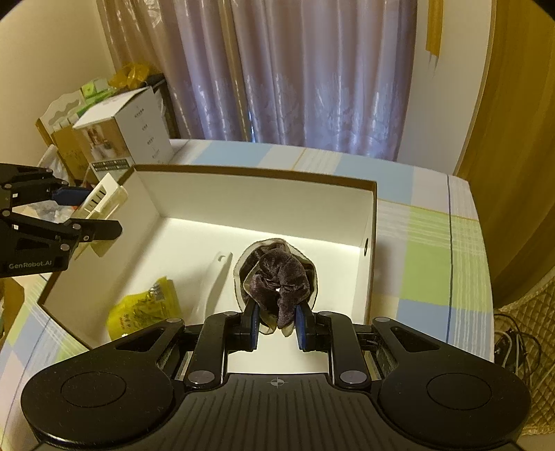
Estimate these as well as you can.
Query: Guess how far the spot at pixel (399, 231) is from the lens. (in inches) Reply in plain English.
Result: The spot at pixel (399, 231) sits about 14.1 inches away.
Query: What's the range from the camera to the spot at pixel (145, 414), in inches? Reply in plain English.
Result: Roughly 1.6 inches.
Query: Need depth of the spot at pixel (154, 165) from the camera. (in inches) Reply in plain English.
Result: It's about 12.8 inches away.
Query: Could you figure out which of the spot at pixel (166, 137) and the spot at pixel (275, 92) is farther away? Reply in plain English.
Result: The spot at pixel (275, 92) lies farther out.
